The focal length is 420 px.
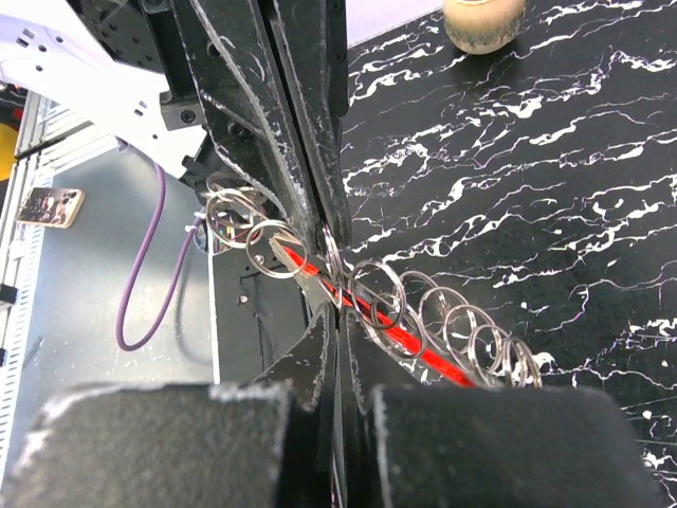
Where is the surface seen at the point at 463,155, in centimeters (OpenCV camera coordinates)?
(15.1, -12.9, 51.5)

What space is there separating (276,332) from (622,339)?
36.2 centimetres

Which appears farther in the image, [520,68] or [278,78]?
[520,68]

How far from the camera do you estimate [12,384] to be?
61.3 cm

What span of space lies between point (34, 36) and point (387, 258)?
40.9cm

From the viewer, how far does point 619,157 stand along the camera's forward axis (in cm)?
45.1

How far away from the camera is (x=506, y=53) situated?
0.555m

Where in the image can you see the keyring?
[386, 302]

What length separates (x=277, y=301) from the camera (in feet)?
1.697

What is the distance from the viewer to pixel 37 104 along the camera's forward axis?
918 millimetres

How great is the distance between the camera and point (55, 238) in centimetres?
71.3

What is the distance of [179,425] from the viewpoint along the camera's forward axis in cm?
3.3

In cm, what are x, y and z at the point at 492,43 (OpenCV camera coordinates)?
(19.5, -27.9, 53.3)

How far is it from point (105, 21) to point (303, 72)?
0.639 feet

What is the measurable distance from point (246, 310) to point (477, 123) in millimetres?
378

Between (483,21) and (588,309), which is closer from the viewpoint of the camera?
(588,309)

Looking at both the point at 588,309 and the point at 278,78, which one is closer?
the point at 278,78

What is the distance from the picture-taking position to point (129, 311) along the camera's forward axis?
0.592m
